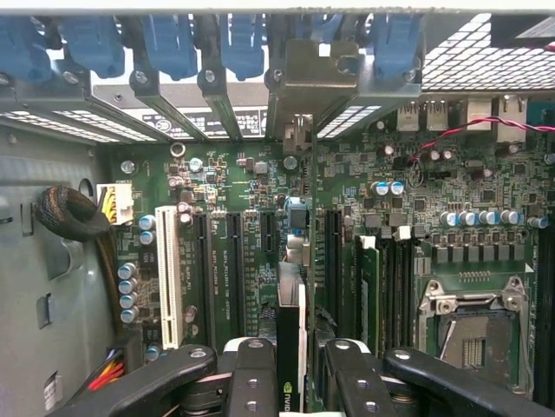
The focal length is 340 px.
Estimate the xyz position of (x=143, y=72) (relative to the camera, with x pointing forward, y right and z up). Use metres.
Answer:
(0.101, -0.040, 0.042)

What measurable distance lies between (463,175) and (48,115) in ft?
0.742

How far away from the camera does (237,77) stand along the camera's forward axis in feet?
0.326

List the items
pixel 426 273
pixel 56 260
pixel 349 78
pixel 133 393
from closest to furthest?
pixel 133 393 → pixel 349 78 → pixel 56 260 → pixel 426 273

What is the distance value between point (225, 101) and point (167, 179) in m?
0.112

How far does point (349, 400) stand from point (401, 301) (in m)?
0.163

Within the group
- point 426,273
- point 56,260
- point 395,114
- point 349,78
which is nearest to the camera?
point 349,78

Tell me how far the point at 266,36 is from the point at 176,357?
94 millimetres

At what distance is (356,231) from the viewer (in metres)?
0.220

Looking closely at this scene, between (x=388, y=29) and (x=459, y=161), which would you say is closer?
(x=388, y=29)

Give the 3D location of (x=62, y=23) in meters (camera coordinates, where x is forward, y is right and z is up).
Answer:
(0.087, -0.055, 0.049)

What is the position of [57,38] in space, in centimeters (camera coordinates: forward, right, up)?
(9.7, -6.3, 5.0)

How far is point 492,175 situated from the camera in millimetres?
221

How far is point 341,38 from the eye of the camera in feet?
0.330

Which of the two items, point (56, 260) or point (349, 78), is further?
point (56, 260)

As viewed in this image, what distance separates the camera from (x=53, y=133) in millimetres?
154

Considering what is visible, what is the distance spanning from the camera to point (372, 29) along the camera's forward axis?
9.5cm

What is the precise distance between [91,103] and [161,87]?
0.080ft

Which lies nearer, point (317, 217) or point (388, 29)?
point (388, 29)

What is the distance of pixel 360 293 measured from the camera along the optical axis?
0.709 feet

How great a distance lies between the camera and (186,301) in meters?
0.217

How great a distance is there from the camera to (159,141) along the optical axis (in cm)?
20.0

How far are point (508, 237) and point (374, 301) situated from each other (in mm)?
106
